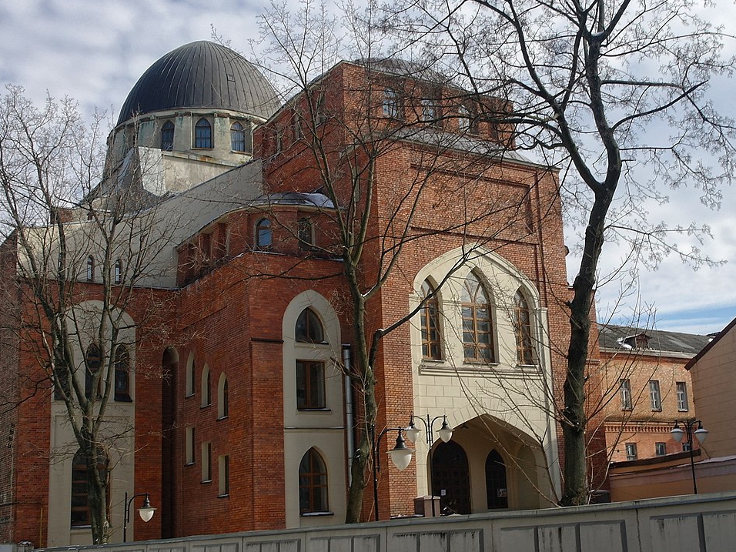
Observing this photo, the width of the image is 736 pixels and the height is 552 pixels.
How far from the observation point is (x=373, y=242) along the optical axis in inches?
942

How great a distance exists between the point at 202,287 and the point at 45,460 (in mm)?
6407

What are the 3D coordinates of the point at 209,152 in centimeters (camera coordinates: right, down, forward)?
(-695, -538, 4085)

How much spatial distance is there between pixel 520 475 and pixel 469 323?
4.77 metres

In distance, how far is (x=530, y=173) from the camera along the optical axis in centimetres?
2770

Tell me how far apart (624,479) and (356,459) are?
1334cm

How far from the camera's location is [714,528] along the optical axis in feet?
24.1

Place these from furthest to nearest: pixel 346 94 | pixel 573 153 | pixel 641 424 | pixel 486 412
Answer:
pixel 641 424 > pixel 486 412 > pixel 346 94 > pixel 573 153

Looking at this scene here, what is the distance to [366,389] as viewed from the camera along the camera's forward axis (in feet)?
51.4

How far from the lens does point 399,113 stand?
11820 mm

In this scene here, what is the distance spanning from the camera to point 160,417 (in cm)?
2775

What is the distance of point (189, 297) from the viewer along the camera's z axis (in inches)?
1093

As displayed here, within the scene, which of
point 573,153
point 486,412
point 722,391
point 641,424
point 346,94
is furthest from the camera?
point 641,424

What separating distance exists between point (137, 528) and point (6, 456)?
4.20 metres

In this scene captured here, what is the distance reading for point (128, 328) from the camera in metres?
25.8

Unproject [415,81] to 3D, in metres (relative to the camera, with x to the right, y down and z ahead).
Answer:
(0.58, -2.38, 11.51)

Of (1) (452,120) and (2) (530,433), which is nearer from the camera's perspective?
(1) (452,120)

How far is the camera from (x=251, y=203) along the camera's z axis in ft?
74.9

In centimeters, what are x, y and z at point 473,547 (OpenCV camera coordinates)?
(110, 281, 958)

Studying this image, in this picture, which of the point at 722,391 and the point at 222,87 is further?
the point at 222,87

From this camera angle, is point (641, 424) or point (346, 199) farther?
point (641, 424)

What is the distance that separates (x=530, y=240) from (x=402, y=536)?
688 inches

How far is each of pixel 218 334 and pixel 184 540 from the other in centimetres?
1118
